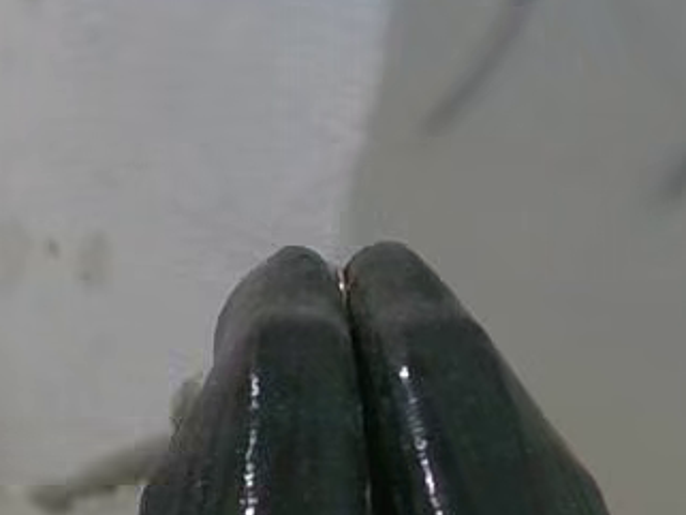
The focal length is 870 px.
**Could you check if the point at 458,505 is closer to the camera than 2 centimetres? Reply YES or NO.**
NO.

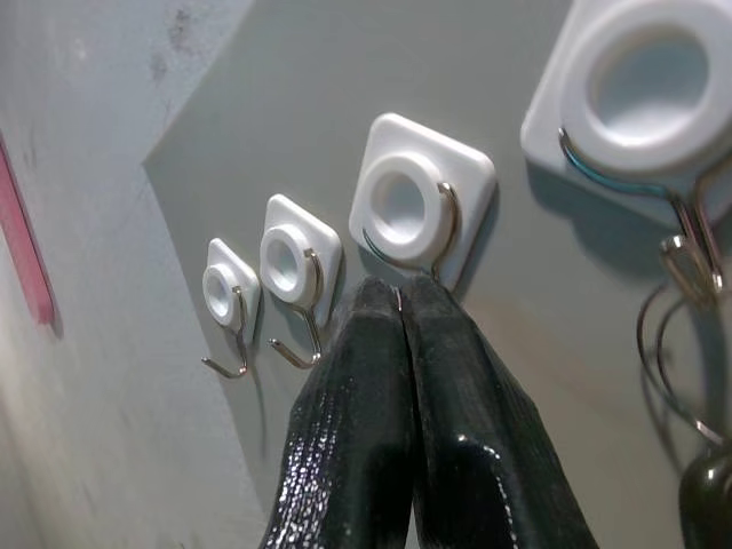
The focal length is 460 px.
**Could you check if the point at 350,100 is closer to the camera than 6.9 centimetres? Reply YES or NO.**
NO.

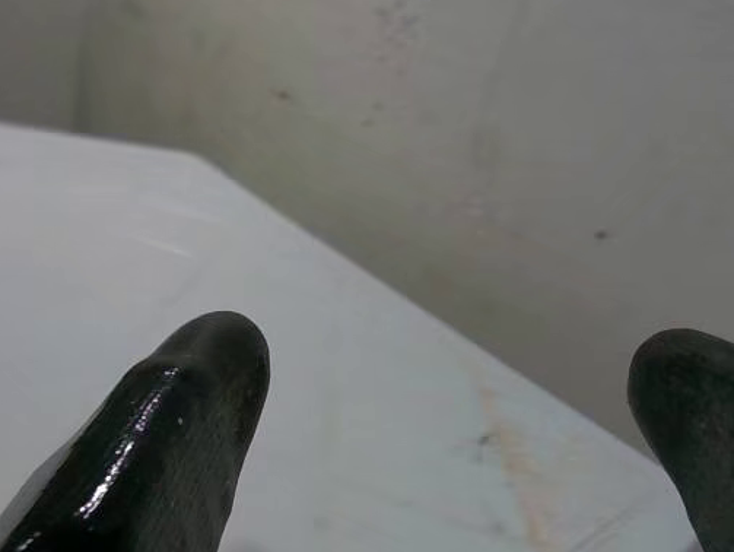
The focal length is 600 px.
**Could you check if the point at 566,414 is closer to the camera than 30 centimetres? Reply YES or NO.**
NO.

